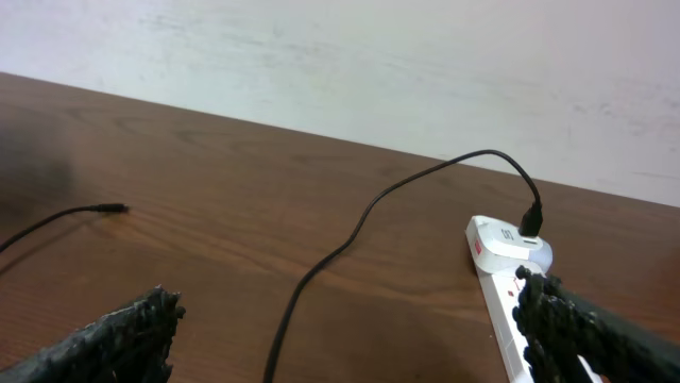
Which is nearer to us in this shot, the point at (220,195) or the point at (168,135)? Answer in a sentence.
Between the point at (220,195) and the point at (168,135), the lens is nearest to the point at (220,195).
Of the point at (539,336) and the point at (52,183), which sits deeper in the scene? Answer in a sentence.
Of the pair the point at (539,336) and the point at (52,183), the one farther out is the point at (52,183).
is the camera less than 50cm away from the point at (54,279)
yes
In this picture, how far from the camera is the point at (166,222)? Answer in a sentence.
The z-distance from the camera to the point at (166,222) is 36.9cm.
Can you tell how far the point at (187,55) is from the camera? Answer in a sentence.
The distance from the camera to the point at (187,55) is 59.2cm.
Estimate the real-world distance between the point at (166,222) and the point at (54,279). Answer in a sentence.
In the real scene, the point at (166,222) and the point at (54,279) are separated by 10.6cm, point to point.
